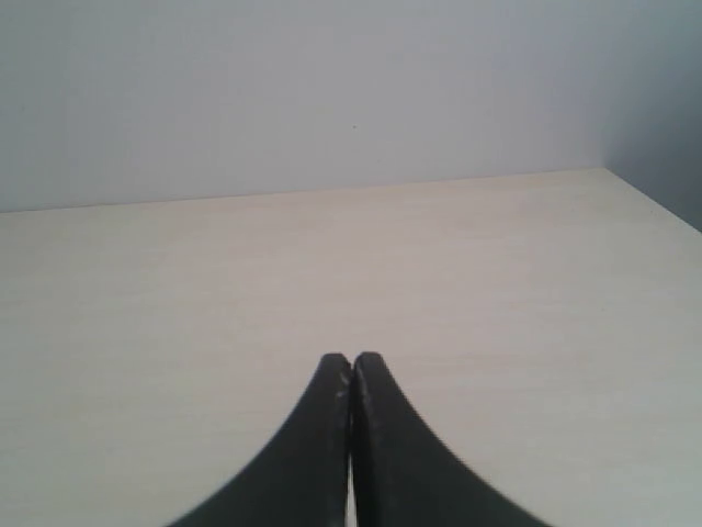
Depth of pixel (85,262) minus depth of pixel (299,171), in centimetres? Just about -12.3 centimeters.
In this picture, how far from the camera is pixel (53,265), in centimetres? Around 54.3 centimeters.
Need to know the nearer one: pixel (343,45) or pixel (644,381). The closer one is pixel (644,381).
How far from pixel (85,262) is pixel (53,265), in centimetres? Best guess: 3.0 centimeters.
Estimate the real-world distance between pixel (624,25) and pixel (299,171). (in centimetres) Just about 40.4 centimeters.
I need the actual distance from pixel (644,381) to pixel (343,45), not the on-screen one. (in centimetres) Somewhere around 43.2 centimeters.
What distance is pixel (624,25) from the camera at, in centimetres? Roughly 60.9 centimeters from the viewpoint.
